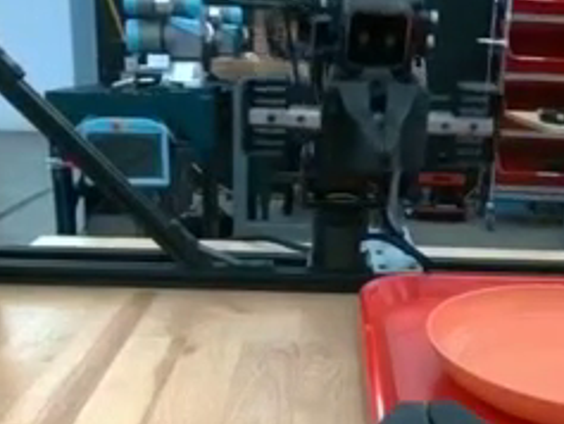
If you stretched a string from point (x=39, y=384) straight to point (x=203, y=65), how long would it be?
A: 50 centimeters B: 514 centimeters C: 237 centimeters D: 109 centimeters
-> C
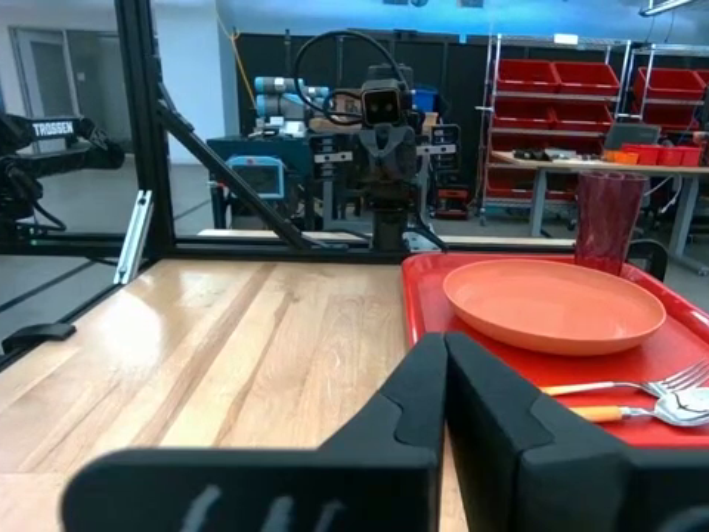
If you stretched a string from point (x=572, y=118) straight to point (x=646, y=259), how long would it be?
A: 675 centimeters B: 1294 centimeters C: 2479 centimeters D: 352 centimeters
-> D
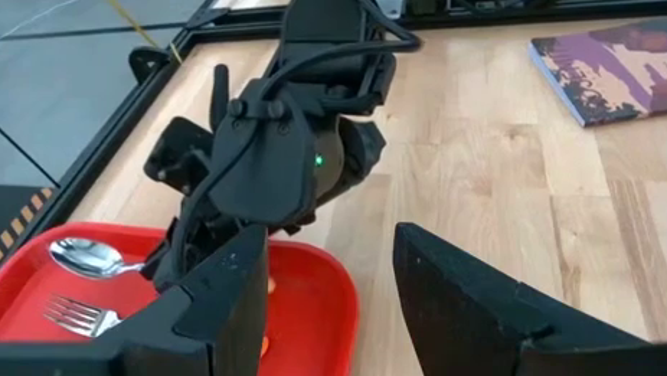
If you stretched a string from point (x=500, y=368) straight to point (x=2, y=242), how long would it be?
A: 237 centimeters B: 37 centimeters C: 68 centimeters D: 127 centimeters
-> A
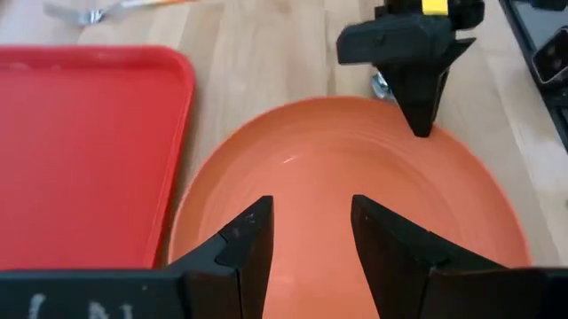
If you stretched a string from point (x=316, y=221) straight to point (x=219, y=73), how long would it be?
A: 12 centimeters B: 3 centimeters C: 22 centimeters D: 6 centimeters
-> C
